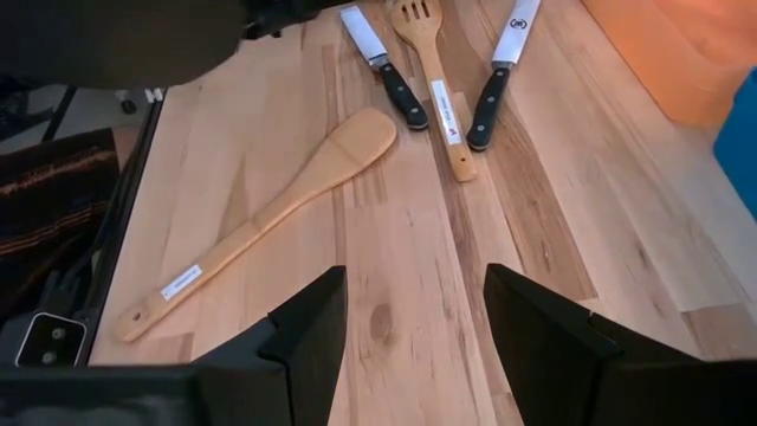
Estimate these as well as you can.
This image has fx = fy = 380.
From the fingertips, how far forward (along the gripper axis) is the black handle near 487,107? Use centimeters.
27.3
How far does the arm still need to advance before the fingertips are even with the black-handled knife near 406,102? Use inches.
11.9
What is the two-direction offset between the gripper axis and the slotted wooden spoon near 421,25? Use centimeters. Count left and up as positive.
-2.9, 10.4
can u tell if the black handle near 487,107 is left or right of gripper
right
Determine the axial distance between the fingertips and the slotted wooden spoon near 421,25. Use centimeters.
40.7
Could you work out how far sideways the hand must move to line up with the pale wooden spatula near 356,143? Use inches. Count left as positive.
1.6
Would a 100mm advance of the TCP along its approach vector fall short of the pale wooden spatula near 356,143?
Yes
